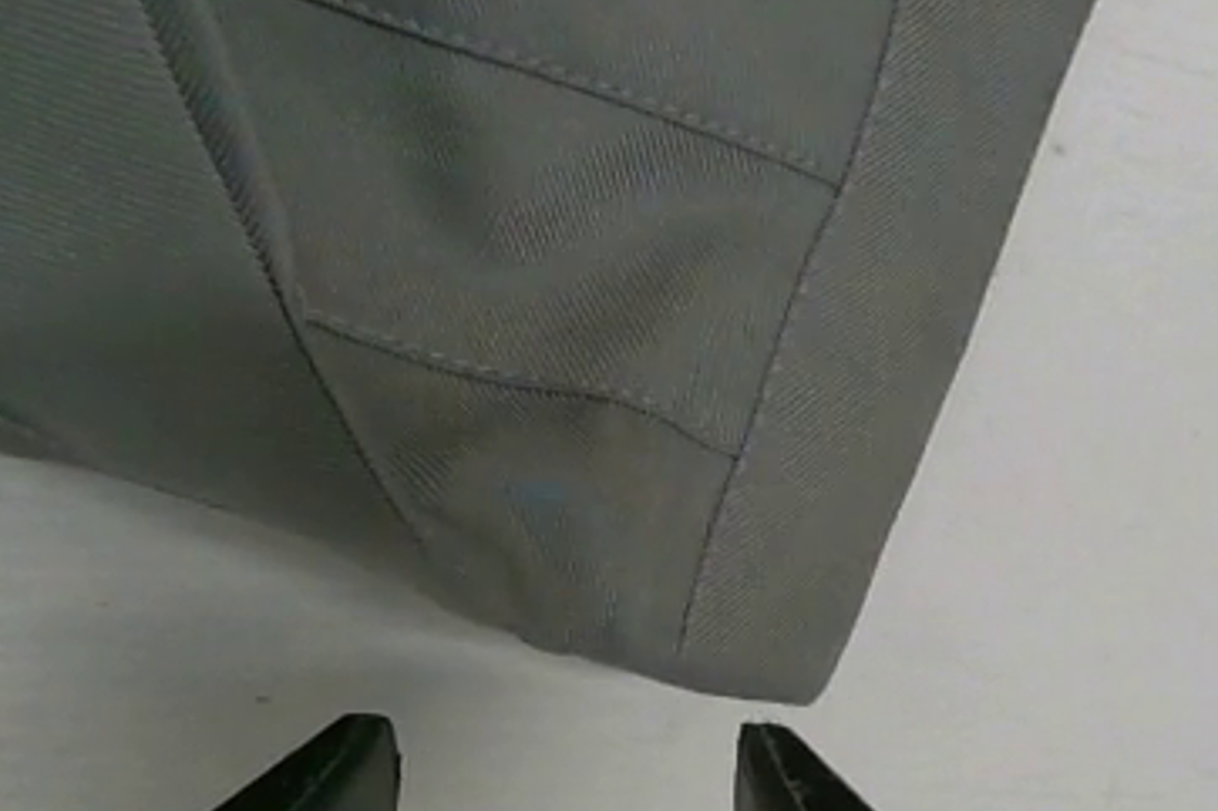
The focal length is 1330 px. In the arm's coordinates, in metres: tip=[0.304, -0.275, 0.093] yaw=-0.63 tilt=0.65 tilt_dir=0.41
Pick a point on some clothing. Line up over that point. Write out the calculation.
Clothing: pixel (566, 186)
Going straight down, the gripper lands at: (421, 574)
Error right in the picture ≈ 0.022 m
Error up in the picture ≈ 0.060 m
Picture right, in the arm's axes = (cos(yaw), sin(yaw)) = (cos(-0.63), sin(-0.63)) = (0.808, -0.589)
Picture up, in the arm's axes = (-sin(yaw), cos(yaw)) = (0.589, 0.808)
Move = error right × picture right + error up × picture up = 0.022 × (0.808, -0.589) + 0.060 × (0.589, 0.808) = (0.053, 0.036) m
New position = tip + move = (0.304, -0.275) + (0.053, 0.036) = (0.357, -0.239) m
Distance to move = √(0.053² + 0.036²) = 0.064 m
Already lined up (within 0.02 m)? 0.064 ≥ 0.02, so no
